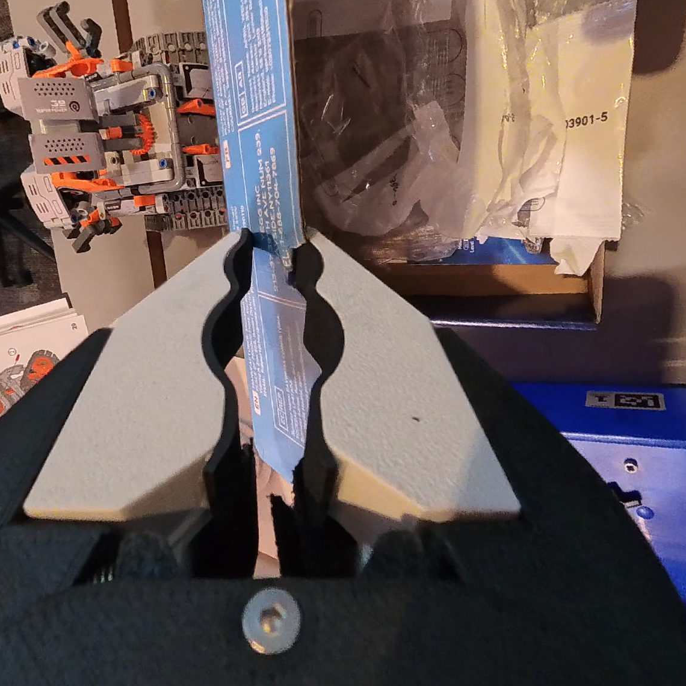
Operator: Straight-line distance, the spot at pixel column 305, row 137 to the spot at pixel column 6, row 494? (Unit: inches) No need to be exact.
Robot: 13 in.
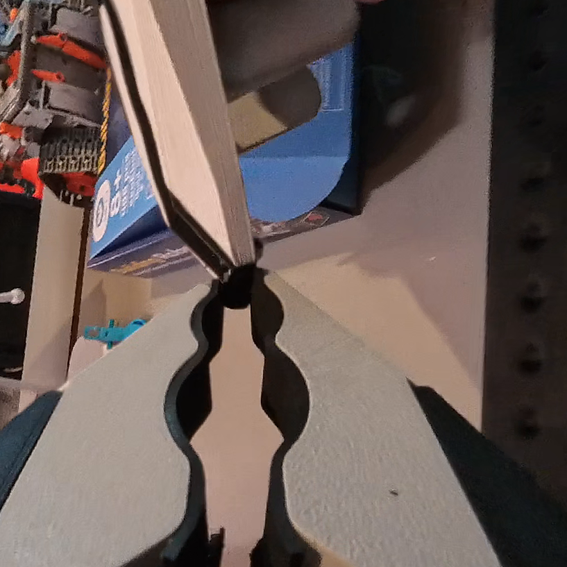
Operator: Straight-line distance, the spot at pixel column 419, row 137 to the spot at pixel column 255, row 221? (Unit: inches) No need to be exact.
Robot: 4 in.
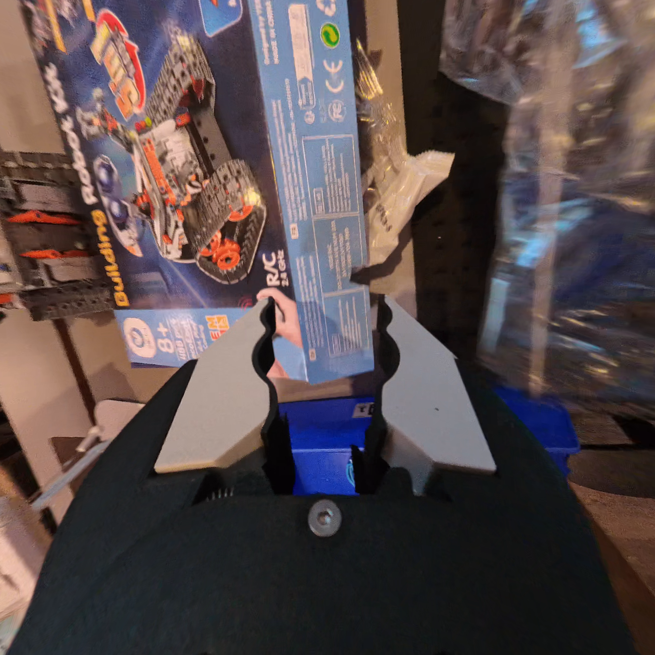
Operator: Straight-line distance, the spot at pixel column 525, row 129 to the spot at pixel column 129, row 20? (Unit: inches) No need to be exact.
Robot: 10 in.
